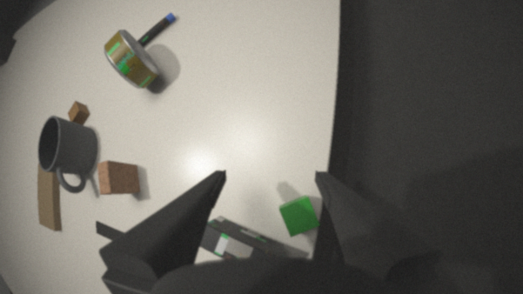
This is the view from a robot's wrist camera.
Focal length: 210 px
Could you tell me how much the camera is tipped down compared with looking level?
79°

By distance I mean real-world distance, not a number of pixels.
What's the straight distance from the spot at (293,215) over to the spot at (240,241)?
5 cm

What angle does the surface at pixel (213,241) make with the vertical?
90°

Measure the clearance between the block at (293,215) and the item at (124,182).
18 cm

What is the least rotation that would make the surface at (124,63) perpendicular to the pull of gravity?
48°

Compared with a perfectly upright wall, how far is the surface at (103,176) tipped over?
88°

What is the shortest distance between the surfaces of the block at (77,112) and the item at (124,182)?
14 cm

